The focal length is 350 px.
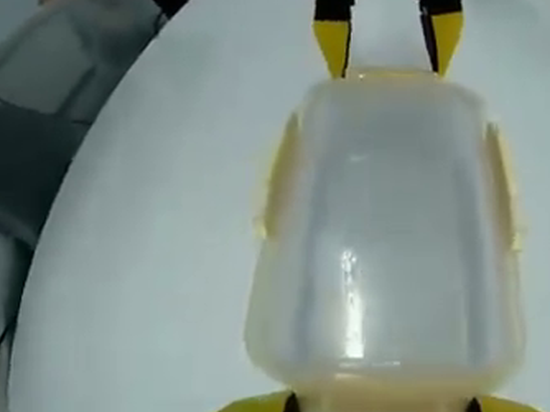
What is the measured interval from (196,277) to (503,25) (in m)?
0.479

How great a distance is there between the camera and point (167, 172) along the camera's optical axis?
0.303 metres

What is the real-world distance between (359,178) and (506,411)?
16.3cm

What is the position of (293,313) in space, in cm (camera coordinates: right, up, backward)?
(0.8, -5.5, -17.4)

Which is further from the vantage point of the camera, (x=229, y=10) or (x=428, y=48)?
(x=229, y=10)

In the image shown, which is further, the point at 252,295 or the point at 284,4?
the point at 284,4

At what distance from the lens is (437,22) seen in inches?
6.86

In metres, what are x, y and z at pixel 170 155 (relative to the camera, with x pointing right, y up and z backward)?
(-0.099, 0.047, -0.315)

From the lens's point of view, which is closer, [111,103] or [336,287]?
[336,287]

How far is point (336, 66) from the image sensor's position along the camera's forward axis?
0.664 feet

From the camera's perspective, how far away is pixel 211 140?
311mm

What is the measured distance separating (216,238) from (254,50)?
25.7 centimetres

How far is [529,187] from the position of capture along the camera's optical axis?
0.212m

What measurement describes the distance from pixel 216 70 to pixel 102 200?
19.2 centimetres

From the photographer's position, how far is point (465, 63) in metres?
0.312

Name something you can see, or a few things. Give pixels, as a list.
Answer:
- grey chair [35, 116]

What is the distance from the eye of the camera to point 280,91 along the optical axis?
332 mm

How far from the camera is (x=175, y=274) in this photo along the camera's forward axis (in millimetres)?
240
